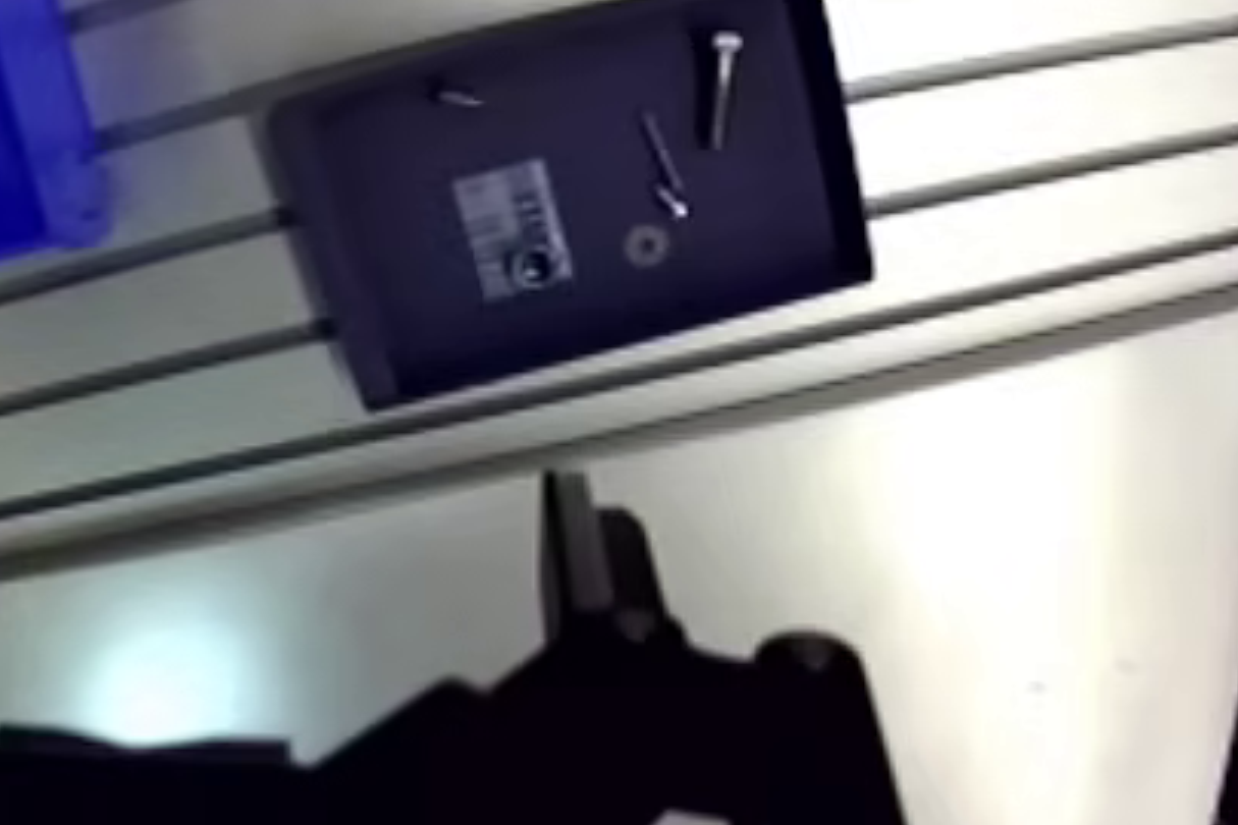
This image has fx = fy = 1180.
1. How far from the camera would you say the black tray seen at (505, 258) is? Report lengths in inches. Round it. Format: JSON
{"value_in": 18}
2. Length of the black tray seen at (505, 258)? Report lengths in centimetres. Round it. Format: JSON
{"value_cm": 21}
